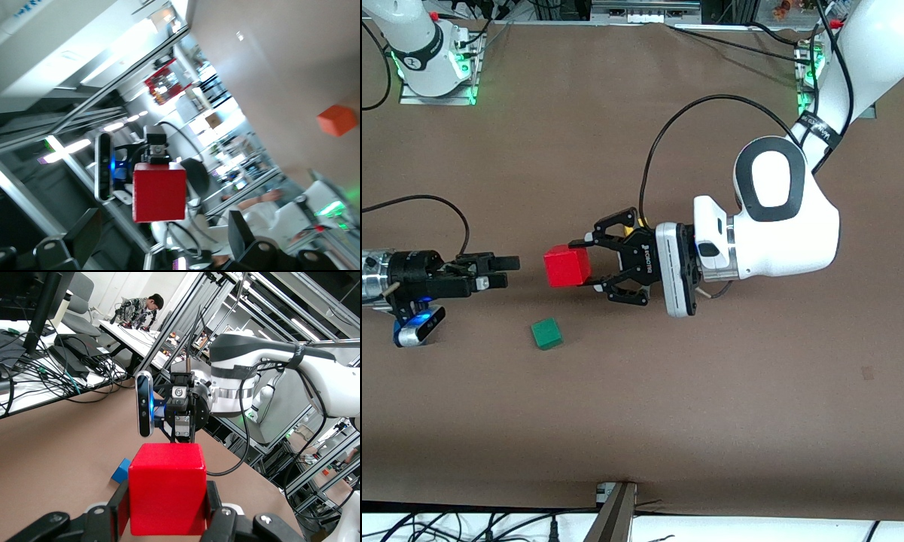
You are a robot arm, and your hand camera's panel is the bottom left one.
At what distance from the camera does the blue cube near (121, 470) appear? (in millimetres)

615 mm, roughly.

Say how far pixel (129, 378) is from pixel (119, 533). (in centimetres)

123.3 cm

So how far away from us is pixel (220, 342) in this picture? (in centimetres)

I'd estimate 42.0 cm.

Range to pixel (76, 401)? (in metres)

Estimated at 0.803 m.

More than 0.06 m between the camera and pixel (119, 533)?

yes

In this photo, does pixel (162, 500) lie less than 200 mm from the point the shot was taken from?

yes

